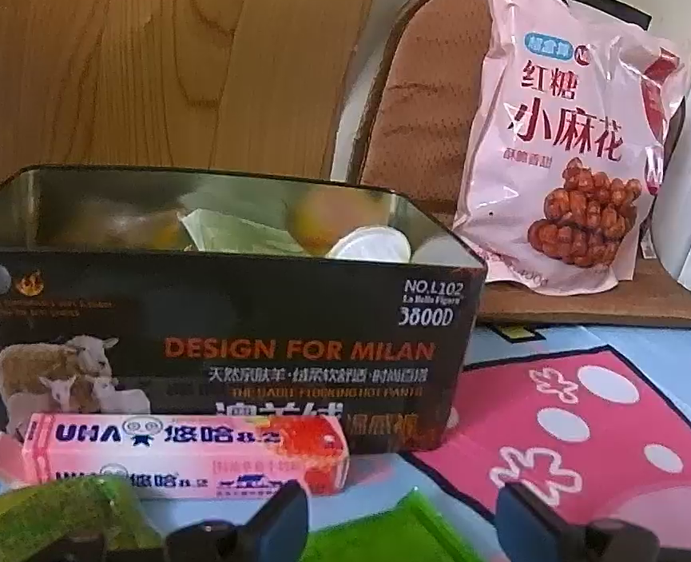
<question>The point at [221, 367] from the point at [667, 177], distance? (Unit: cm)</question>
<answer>59.1</answer>
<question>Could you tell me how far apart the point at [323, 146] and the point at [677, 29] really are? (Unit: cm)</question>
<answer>40.6</answer>
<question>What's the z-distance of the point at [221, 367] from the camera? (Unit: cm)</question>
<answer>20.3</answer>
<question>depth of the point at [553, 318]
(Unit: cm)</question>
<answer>38.6</answer>
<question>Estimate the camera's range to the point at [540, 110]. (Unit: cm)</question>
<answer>38.0</answer>
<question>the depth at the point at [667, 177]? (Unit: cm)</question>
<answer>60.4</answer>
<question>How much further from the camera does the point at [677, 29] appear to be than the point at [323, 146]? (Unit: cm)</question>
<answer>8.2</answer>
